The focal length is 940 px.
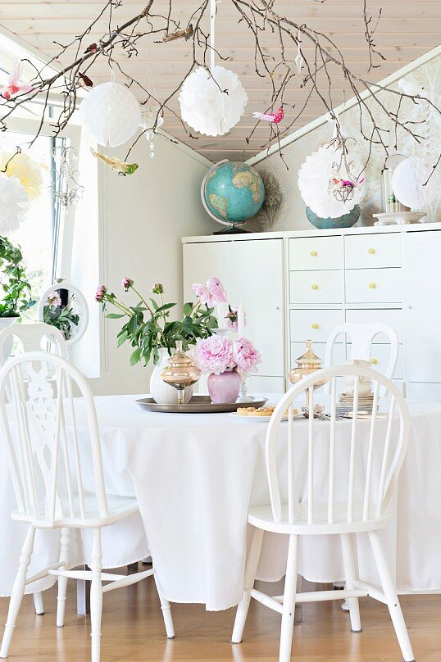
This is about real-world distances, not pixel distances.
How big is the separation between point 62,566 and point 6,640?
31cm

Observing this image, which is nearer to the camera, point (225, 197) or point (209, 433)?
point (209, 433)

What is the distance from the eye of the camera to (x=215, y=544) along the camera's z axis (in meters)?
3.02

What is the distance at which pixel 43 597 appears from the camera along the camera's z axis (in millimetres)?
3698

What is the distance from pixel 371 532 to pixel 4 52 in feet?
10.7

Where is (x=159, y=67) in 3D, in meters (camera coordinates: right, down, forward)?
(-0.32, -1.38, 4.87)

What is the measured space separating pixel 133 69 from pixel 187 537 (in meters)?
2.80

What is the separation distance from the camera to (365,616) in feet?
11.2

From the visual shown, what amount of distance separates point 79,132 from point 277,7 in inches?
58.6

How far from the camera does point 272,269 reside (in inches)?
206

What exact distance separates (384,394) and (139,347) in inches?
42.8

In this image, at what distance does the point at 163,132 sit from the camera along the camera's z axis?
557 centimetres

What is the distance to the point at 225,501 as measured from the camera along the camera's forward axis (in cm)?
304

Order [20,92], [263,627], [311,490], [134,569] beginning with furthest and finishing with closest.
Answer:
[134,569] > [263,627] > [311,490] > [20,92]

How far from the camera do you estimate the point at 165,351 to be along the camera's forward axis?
144 inches

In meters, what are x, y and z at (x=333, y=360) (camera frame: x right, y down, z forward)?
(0.59, 0.16, 4.93)

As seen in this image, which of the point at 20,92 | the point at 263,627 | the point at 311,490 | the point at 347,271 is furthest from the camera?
the point at 347,271

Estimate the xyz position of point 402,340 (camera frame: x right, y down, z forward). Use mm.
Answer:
(921, 48, 4711)

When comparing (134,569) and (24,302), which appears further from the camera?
(24,302)

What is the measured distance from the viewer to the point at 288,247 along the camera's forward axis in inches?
203

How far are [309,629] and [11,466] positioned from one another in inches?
46.3

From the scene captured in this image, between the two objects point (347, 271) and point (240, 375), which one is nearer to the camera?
point (240, 375)

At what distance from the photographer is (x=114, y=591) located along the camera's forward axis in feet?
12.6
